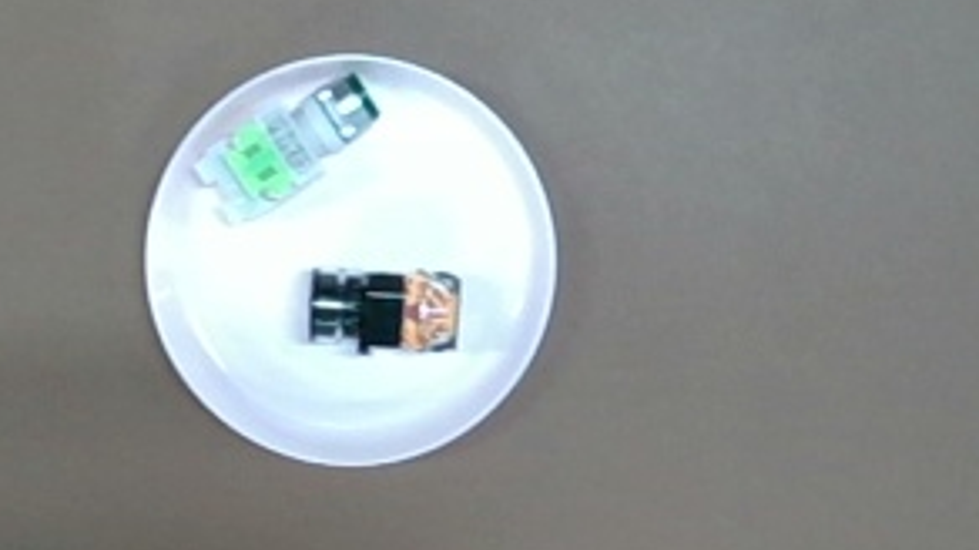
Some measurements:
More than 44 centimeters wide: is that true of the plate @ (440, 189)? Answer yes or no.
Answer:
No.
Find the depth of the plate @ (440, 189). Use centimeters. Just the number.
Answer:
59.3
